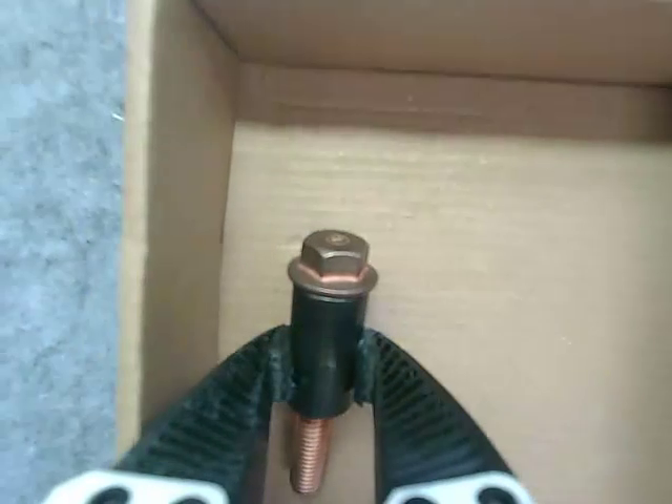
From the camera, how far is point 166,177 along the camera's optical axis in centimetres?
9.2

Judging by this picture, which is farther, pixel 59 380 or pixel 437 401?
pixel 59 380

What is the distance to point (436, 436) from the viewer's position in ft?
0.289

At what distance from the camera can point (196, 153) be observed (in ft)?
0.351

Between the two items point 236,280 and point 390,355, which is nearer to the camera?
point 390,355

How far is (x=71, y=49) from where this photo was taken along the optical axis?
5.28 inches

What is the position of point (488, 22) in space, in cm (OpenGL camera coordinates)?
(2.9, 4.7, -9.7)

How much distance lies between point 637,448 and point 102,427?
0.522 feet

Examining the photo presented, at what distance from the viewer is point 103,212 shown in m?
0.136

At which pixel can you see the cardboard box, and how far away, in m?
[173, 210], 0.097 m

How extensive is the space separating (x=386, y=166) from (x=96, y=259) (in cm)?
8.8

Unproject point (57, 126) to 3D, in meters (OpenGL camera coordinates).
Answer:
(-0.083, 0.036, -0.135)

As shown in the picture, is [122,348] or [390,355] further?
[390,355]

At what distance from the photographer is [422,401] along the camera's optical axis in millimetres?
98

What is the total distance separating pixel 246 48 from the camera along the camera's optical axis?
120 mm

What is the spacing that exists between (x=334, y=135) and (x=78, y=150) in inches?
2.87

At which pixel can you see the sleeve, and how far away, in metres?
(322,316), 0.108 metres

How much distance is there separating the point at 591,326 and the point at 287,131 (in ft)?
0.344

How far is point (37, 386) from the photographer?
0.138 metres
